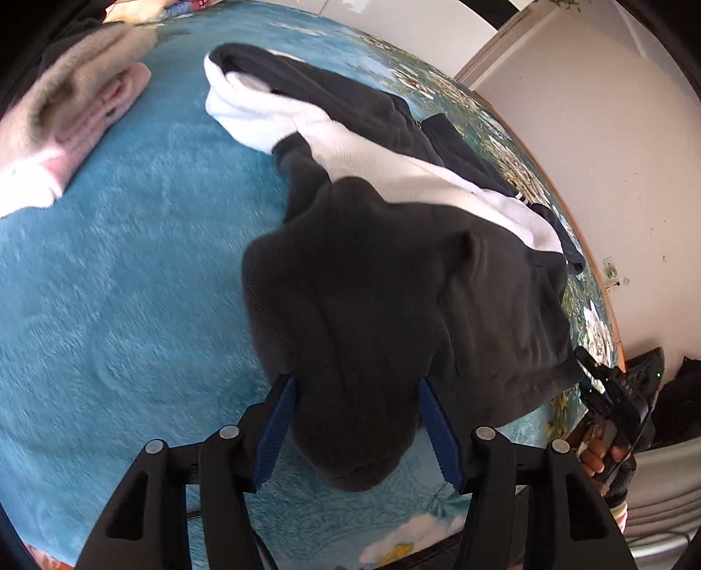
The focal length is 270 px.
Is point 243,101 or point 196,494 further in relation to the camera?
point 243,101

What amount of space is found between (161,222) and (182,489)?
0.538ft

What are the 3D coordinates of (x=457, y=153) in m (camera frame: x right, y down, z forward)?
(0.159, -0.233, 0.340)

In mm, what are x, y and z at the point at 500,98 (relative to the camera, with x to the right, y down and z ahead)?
(1473, -2080, 1784)

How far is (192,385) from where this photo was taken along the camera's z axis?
124mm

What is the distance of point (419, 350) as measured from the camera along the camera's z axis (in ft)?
0.496

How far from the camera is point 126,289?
12.0 cm

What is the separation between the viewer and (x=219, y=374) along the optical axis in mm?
133

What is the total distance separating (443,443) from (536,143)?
2587 millimetres

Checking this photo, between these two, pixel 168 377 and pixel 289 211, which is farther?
pixel 289 211

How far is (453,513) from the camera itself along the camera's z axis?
158 millimetres

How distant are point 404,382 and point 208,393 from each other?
4.27 inches

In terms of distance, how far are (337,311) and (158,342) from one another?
10.5cm

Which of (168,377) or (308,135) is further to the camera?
(308,135)

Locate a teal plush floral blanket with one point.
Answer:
(122,246)

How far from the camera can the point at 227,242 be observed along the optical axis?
0.163 meters

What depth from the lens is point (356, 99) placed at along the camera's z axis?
22.4 cm

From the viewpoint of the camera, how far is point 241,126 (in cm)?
17.6
